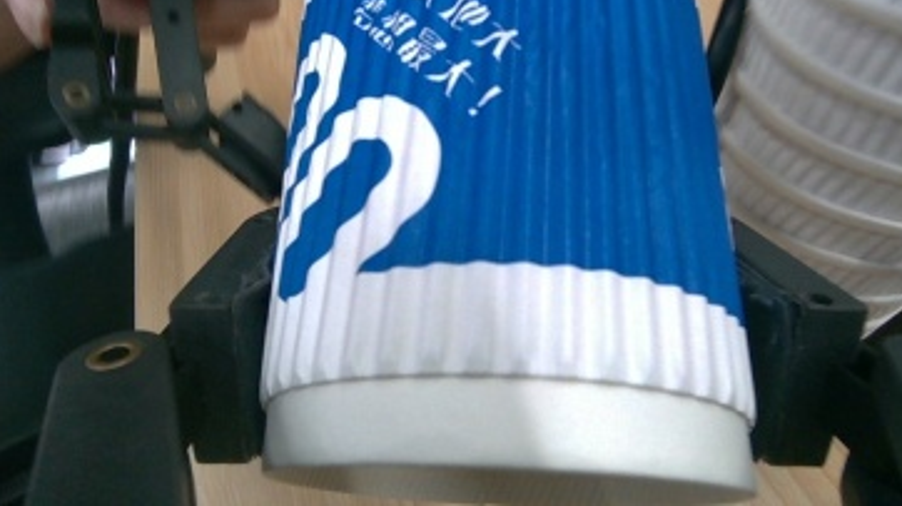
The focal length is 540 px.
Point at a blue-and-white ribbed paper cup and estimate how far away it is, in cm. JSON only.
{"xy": [499, 195], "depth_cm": 5.9}
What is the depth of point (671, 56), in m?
0.07
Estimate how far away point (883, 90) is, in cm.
10.6
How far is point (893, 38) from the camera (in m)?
0.10
